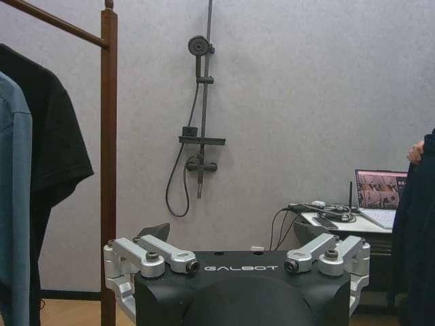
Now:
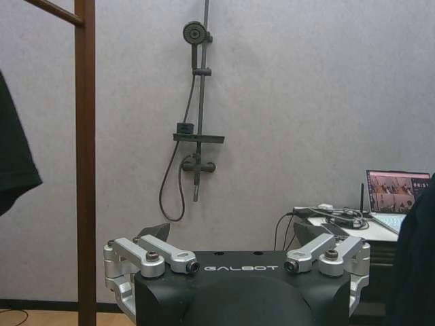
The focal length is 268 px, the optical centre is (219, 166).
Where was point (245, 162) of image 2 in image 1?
[245, 162]
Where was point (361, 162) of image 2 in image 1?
[351, 162]
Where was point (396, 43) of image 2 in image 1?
[383, 54]
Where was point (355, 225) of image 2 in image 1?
[343, 218]
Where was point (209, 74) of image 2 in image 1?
[212, 82]
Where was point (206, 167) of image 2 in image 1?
[208, 167]
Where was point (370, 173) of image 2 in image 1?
[359, 172]
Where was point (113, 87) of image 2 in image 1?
[124, 94]
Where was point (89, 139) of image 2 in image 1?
[111, 142]
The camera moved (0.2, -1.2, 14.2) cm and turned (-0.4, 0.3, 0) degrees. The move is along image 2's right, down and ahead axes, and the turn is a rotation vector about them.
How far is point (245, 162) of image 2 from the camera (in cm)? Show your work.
Same point in image 1: (245, 162)
Lens distortion: small
Corrected for the turn = (245, 162) rotated by (0.4, -0.3, 0) degrees = (244, 160)
Shift in y = 160 - 162 = -2 px, too small to triangulate
Estimated depth: about 159.1 cm
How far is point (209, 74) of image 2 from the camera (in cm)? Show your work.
Same point in image 1: (212, 82)
Lens distortion: small
Corrected for the turn = (212, 82) rotated by (0.4, -0.3, 0) degrees = (211, 80)
Shift in y = 80 - 74 = 6 px, too small to triangulate
Estimated depth: about 148.4 cm
